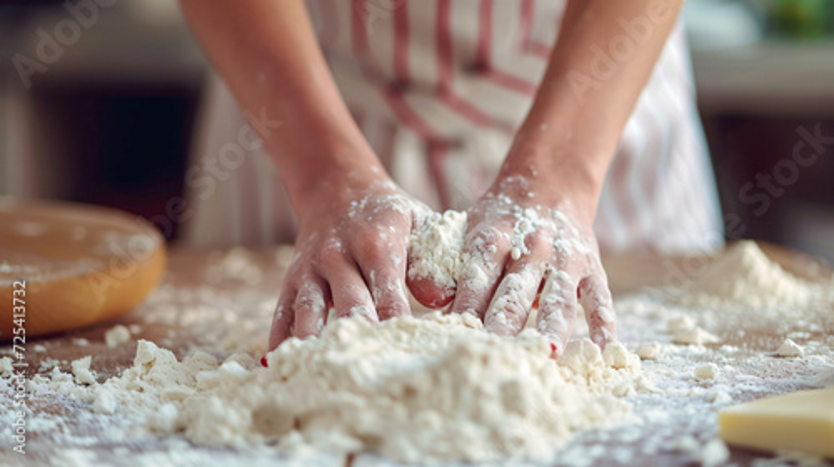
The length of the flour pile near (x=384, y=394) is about 14 inches.
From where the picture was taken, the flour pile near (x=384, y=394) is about 32 inches away.
